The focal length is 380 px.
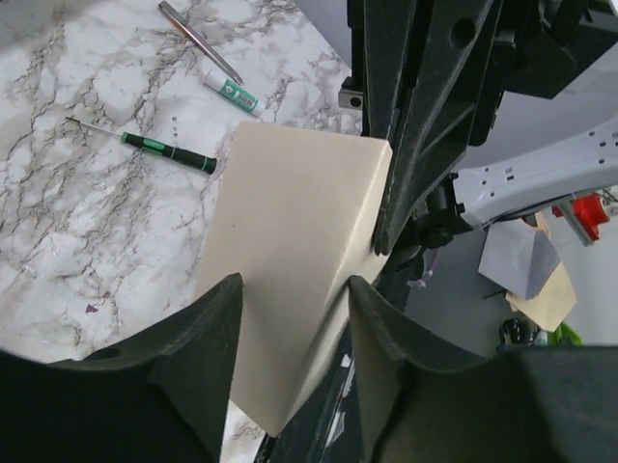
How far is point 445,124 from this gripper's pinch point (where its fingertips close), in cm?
9.1

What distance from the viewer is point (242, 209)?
154 mm

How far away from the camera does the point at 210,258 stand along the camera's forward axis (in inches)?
6.38

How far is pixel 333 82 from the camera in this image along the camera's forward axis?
653 millimetres

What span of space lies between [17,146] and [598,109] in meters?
0.825

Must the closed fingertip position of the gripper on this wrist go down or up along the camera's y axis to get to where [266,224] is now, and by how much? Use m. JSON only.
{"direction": "up", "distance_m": 0.023}

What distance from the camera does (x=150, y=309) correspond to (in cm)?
35.2

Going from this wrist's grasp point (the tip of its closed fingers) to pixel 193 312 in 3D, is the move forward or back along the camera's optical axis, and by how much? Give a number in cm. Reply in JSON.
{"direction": "back", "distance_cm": 4.6}

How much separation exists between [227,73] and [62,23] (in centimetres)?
18.6

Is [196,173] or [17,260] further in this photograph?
[196,173]

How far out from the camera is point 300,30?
638 mm

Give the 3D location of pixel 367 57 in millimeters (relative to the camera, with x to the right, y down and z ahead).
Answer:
(21, -67, 141)

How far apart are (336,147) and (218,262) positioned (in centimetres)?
6.9

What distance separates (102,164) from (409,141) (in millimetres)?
331

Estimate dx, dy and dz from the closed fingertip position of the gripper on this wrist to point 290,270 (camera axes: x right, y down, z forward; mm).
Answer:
(-1, -6, -9)

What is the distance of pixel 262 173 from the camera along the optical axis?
0.150 meters

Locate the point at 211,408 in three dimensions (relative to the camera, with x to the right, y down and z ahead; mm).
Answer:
(-27, 47, 102)

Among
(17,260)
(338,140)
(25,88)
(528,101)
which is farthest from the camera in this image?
(528,101)

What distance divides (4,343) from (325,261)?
0.285 metres

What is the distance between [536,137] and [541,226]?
1.303ft

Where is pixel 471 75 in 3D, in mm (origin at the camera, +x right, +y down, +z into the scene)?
(66, -67, 156)

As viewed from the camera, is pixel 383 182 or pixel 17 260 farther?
pixel 17 260

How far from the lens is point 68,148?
349 mm

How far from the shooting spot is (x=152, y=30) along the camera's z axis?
44.7cm

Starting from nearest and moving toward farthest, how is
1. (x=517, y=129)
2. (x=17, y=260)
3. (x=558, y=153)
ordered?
1. (x=17, y=260)
2. (x=558, y=153)
3. (x=517, y=129)

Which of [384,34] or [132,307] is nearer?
[384,34]

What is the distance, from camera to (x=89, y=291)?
324 millimetres
